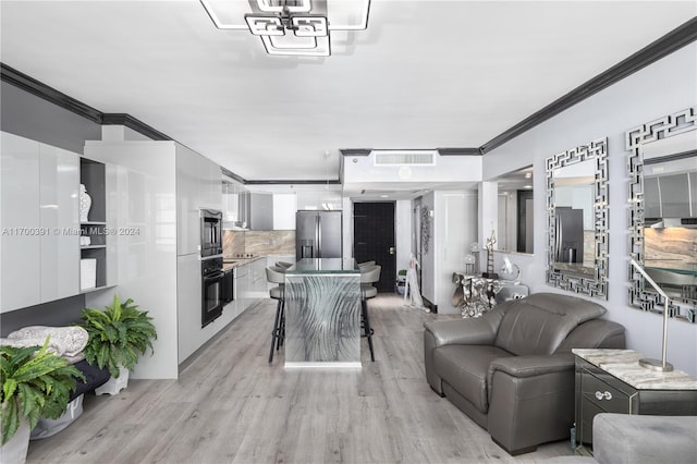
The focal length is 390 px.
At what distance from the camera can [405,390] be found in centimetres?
345

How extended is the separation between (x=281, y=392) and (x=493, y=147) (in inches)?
161

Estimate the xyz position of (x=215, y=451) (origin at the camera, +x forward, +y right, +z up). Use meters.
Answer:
(2.50, -0.85, -1.40)

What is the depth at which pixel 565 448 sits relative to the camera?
2494mm

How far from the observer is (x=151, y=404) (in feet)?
10.5

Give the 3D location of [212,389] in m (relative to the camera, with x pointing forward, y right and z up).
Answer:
(3.51, -1.22, -1.42)

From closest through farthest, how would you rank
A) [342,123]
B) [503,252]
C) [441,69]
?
[441,69]
[342,123]
[503,252]

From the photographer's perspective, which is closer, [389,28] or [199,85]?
[389,28]

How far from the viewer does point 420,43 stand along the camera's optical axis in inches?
97.3

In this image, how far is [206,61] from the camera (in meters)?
2.73

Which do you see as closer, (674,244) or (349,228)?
(674,244)

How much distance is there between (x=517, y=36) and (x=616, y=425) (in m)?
2.16

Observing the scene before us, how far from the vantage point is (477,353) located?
3.10m

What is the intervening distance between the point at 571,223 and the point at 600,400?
1.76 m

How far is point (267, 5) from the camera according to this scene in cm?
184

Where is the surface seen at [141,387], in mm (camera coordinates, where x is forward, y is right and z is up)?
(3557, -1891, -1415)

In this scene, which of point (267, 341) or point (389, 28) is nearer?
point (389, 28)

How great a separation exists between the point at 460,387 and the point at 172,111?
11.8 feet

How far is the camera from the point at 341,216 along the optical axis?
8219mm

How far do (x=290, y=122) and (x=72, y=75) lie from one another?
192cm

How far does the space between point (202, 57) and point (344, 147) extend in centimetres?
298

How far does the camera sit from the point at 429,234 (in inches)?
277

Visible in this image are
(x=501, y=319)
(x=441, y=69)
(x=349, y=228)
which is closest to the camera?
(x=441, y=69)
